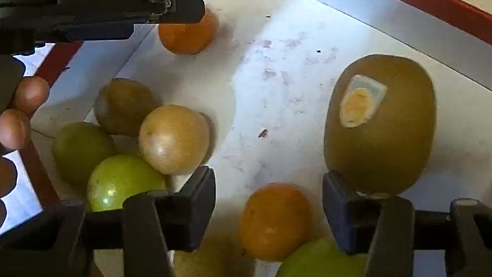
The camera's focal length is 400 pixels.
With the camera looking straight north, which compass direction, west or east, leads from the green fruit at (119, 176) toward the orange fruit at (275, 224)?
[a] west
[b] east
b
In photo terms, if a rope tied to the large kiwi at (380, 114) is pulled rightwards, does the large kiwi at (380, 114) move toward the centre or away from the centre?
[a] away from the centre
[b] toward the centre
a
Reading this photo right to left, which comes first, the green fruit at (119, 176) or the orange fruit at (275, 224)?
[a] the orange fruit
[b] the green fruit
a
